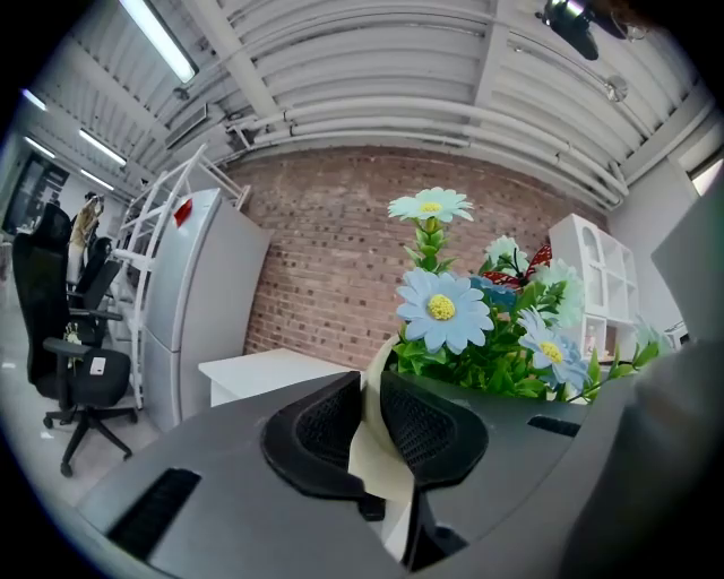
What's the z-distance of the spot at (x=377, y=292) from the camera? About 104.6 centimeters
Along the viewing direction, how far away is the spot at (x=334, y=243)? About 113.9 centimeters
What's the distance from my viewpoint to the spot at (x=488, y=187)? About 104.9 centimeters
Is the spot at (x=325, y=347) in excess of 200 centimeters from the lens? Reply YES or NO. NO
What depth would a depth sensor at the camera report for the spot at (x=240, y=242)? About 88.2 centimeters
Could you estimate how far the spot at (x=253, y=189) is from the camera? About 137.3 centimeters
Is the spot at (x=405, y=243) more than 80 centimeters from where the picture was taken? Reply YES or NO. YES
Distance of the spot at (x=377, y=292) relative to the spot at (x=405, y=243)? About 36.7 centimeters
